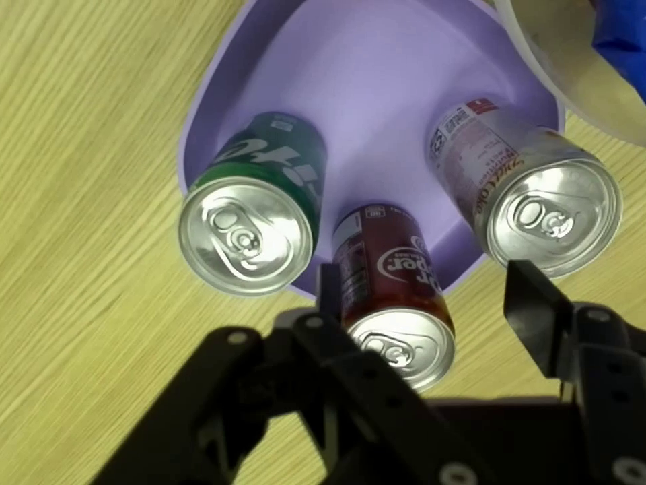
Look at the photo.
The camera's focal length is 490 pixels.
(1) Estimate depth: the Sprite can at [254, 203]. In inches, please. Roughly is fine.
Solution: Roughly 7in from the viewpoint.
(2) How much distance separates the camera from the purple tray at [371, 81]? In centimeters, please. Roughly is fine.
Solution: It's 27cm away.
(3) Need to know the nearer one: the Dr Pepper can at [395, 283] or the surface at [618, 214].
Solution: Looks like the surface at [618, 214].
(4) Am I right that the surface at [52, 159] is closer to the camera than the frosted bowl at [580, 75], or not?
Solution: no
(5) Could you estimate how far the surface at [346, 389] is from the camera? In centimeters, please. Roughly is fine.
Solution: Around 9cm.
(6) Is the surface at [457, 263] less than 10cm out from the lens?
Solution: no
